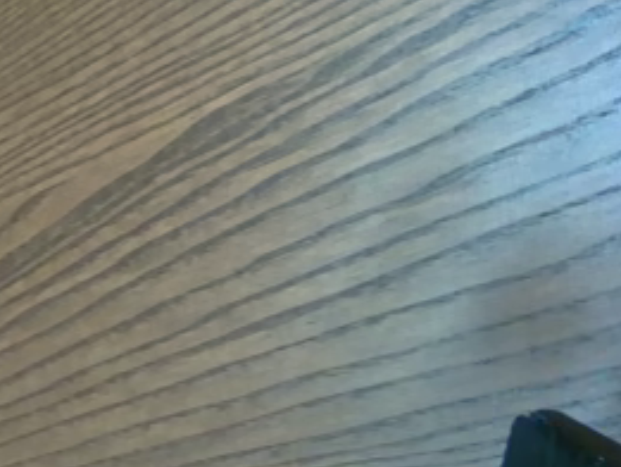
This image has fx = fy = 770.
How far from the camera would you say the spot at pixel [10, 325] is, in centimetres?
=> 29.1
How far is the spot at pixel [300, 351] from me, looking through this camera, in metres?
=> 0.241
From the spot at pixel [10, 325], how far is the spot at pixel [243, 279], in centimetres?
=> 10.8
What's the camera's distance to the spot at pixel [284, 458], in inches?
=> 9.7
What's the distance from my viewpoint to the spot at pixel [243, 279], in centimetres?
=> 24.8
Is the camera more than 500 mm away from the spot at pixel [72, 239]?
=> No.
